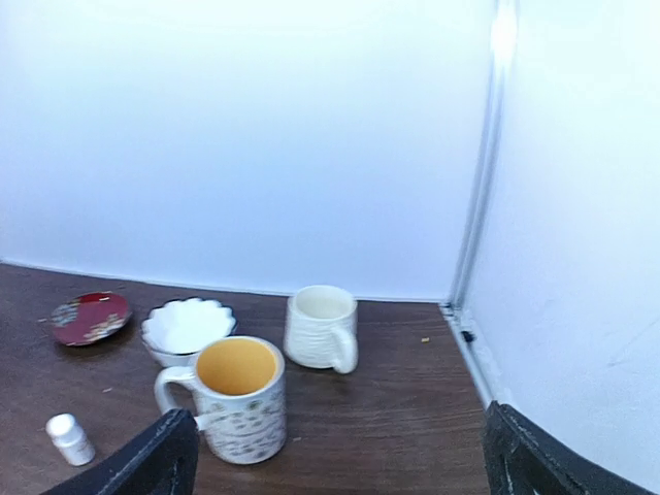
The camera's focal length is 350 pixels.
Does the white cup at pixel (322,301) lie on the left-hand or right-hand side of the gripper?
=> Left.
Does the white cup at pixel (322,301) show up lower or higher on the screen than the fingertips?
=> Higher.
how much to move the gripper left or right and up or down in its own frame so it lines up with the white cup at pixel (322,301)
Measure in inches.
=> Left 0.9 inches; down 7.6 inches.
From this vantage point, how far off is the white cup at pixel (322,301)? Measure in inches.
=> 20.0 inches.
